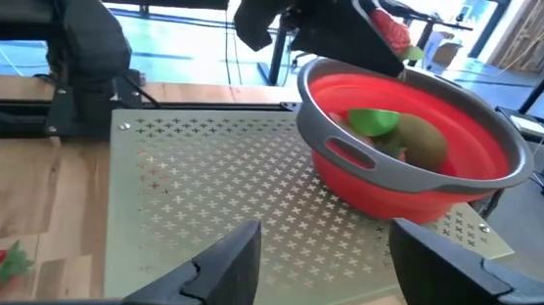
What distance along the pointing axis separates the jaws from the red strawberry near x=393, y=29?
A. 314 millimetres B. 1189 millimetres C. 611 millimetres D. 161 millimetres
D
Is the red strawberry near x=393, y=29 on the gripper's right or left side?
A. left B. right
B
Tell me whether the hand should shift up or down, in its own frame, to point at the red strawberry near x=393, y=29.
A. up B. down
A
